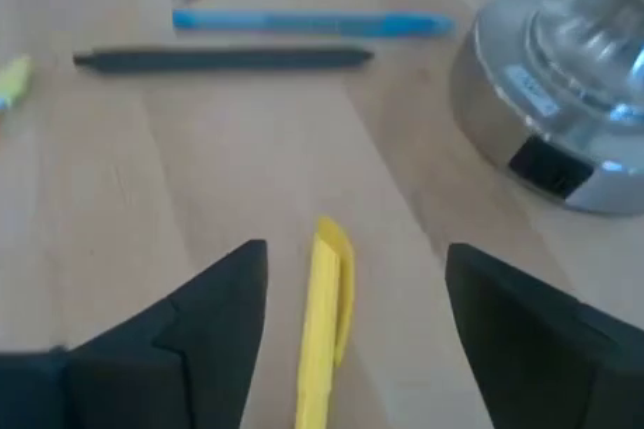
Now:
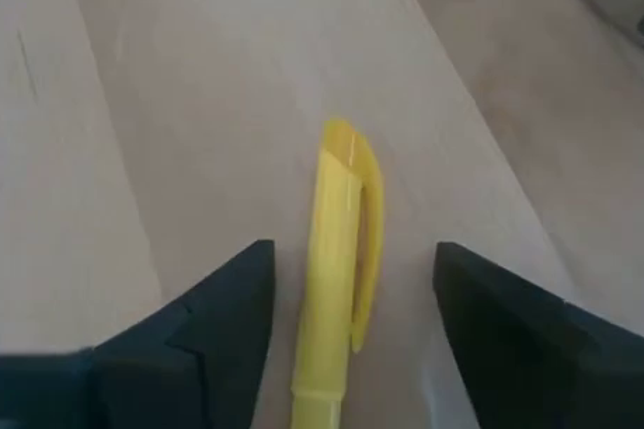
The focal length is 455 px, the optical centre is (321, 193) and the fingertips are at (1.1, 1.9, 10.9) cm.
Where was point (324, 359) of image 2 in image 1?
[318, 368]
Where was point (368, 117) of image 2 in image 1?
[343, 216]
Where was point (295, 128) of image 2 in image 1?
[297, 223]
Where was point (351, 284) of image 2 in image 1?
[335, 323]
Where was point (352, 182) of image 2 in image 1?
[334, 257]
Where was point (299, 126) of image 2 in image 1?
[300, 222]
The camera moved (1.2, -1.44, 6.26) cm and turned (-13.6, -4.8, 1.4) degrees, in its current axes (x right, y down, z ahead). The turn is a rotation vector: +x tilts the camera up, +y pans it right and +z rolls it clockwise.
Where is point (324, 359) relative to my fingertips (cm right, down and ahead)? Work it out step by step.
In image 1: (318, 368)
Lens distortion: small
Corrected for the turn = (318, 368) rotated by (13.6, 4.8, -1.4) degrees = (358, 252)
Disparity in y = 252 - 359 = -107 px
Pixels from centre = 252 - 193 = 59 px
Depth = (focal length * move down - pixels from centre * move ahead) / disparity = (455 * (-1.44) - 59 * 6.26) / (-107) = (-655.2 - 369.34) / (-107) = -1024.54 / (-107) = 9.6 cm
Right of the camera = (x - centre x) * depth / focal length = (324 - 321) * 9.6 / 455 = 0.1 cm
Down from the camera = (y - centre y) * depth / focal length = (359 - 193) * 9.6 / 455 = 3.5 cm
From the fingertips = (right, down, depth) - fingertips = (0.1, 3.5, 9.6) - (1.1, 1.9, 10.9) = (-1.0, 1.6, -1.3) cm
Between the fingers? maybe
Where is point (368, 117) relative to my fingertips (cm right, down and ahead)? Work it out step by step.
In image 1: (343, 216)
Lens distortion: small
Corrected for the turn = (343, 216) rotated by (13.6, 4.8, -1.4) degrees = (382, 106)
Disparity in x = 382 - 368 = 14 px
Pixels from centre = 382 - 321 = 61 px
Depth = (focal length * move right - pixels from centre * move ahead) / disparity = (455 * 1.2 - 61 * 6.26) / 14 = (546 - 381.86) / 14 = 164.14 / 14 = 11.7 cm
Right of the camera = (x - centre x) * depth / focal length = (368 - 321) * 11.7 / 455 = 1.2 cm
Down from the camera = (y - centre y) * depth / focal length = (117 - 193) * 11.7 / 455 = -2.0 cm
From the fingertips = (right, down, depth) - fingertips = (1.2, -2.0, 11.7) - (1.1, 1.9, 10.9) = (0.1, -3.9, 0.8) cm
Between the fingers? no
